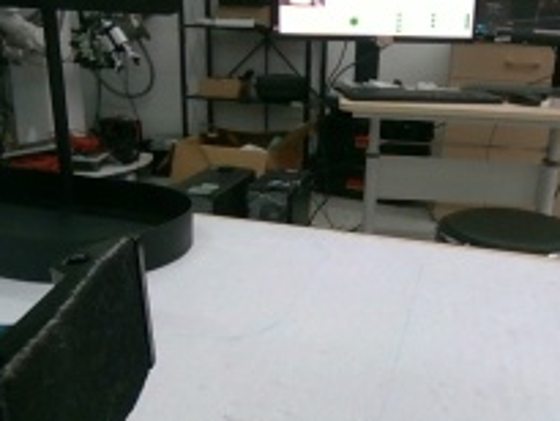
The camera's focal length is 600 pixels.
Question: How far does the point at (446,395) lie from the point of view of this shot? Use a full sentence.
Answer: The distance from the camera to the point at (446,395) is 1 ft.

Question: Need depth of the point at (124,72) from the camera. Use a full sentence.
Answer: The point at (124,72) has a depth from the camera of 11 ft.

Question: Give me the range from the camera to the point at (348,36). Use a full sentence.
Answer: The point at (348,36) has a depth from the camera of 6 ft.

Question: depth check: the point at (402,211) vs the point at (192,56), which is farther
Use a full sentence.
Answer: Ranking the point at (402,211) and the point at (192,56) by depth, the farther comes out as the point at (192,56).

Question: Determine the distance from the point at (402,211) to the point at (124,72). Use a full sentence.
Answer: From the point at (402,211) to the point at (124,72) it is 6 ft.

